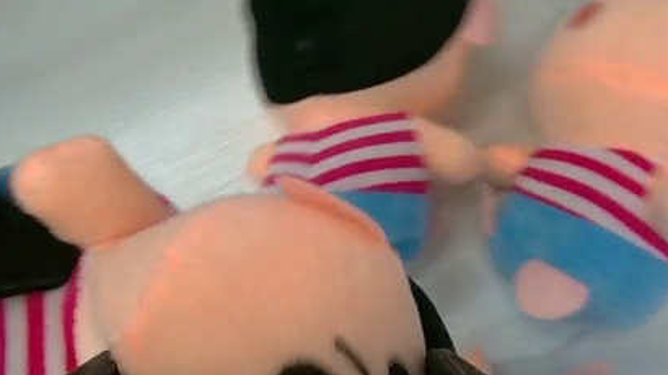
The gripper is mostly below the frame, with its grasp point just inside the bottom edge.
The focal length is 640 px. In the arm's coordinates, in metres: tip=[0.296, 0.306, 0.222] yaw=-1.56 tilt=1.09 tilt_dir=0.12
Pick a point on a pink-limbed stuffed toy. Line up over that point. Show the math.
Pink-limbed stuffed toy: at (254, 317)
Going straight down, the gripper lands at: (277, 364)
Gap right in the image ≈ 0.000 m
Gap up in the image ≈ 0.008 m
Image right, in the arm's axes = (cos(yaw), sin(yaw)) = (cos(-1.56), sin(-1.56)) = (0.011, -1.000)
Image up, in the arm's axes = (-sin(yaw), cos(yaw)) = (1.000, 0.011)
Move = gap right × image right + gap up × image up = 0.000 × (0.011, -1.000) + 0.008 × (1.000, 0.011) = (0.008, 0.000) m
Target = tip + move = (0.296, 0.306) + (0.008, 0.000) = (0.304, 0.306) m
Distance to move = √(0.008² + 0.000²) = 0.008 m
Lined up before moving (within 0.02 m)? 0.008 < 0.02, so yes
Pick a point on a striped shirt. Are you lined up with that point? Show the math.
Striped shirt: at (603, 186)
Going straight down, the gripper lands at: (277, 364)
Gap right in the image ≈ 0.111 m
Gap up in the image ≈ 0.081 m
Image right, in the arm's axes = (cos(yaw), sin(yaw)) = (cos(-1.56), sin(-1.56)) = (0.011, -1.000)
Image up, in the arm's axes = (-sin(yaw), cos(yaw)) = (1.000, 0.011)
Move = gap right × image right + gap up × image up = 0.111 × (0.011, -1.000) + 0.081 × (1.000, 0.011) = (0.082, -0.110) m
Target = tip + move = (0.296, 0.306) + (0.082, -0.110) = (0.378, 0.196) m
Distance to move = √(0.082² + (-0.110)²) = 0.137 m
Lined up (within 0.02 m)? 0.137 ≥ 0.02, so no
